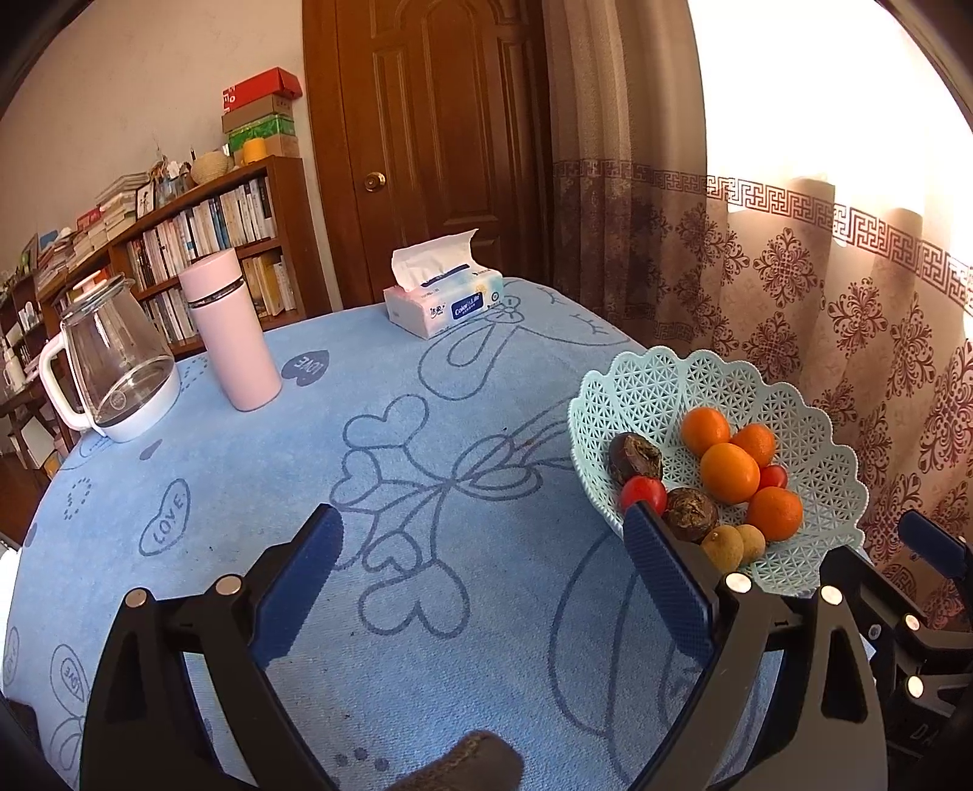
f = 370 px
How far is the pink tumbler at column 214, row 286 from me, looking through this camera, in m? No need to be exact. 0.26 meters
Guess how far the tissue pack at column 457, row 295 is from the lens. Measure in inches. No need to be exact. 17 inches
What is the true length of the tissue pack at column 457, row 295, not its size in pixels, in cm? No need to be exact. 15 centimeters
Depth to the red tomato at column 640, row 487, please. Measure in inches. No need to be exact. 7 inches
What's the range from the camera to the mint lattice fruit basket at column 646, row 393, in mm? 267 millimeters
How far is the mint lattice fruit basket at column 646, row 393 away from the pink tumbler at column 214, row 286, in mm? 379 millimeters
